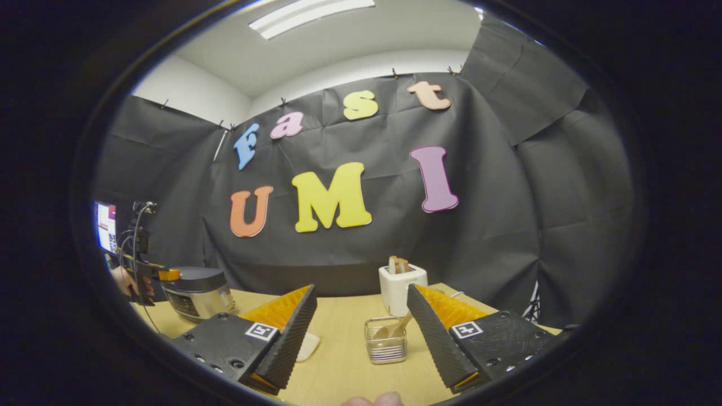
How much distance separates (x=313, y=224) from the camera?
797mm

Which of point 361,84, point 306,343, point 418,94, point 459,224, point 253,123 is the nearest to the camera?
point 306,343

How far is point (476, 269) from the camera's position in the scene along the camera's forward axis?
614mm

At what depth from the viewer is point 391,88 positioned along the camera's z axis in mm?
855

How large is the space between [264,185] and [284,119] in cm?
55.2

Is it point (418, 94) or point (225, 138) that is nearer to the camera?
point (418, 94)

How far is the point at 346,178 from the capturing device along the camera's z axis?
78.7 centimetres

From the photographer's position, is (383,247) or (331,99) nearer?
(383,247)

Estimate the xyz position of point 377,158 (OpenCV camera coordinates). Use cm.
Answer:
(8.6, -31.1, 78.1)

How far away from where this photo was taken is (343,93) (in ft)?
3.049

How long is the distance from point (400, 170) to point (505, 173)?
1.570 feet

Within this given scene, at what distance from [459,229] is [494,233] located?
6.22 inches

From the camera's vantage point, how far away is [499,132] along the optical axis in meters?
0.607

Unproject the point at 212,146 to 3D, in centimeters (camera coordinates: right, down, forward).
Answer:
(-118.0, -67.4, 105.0)

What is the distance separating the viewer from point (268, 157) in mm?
946

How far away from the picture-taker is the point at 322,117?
908mm

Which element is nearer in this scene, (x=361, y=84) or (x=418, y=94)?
(x=418, y=94)

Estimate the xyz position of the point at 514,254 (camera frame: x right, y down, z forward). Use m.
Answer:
(0.623, 0.157, 0.528)

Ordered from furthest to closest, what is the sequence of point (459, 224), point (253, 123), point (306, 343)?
point (253, 123)
point (459, 224)
point (306, 343)

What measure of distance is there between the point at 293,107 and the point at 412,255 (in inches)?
49.73

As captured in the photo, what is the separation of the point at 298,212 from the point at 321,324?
1.840 feet

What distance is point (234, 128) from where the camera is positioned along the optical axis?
1.114 metres

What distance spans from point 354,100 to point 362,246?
0.940 m
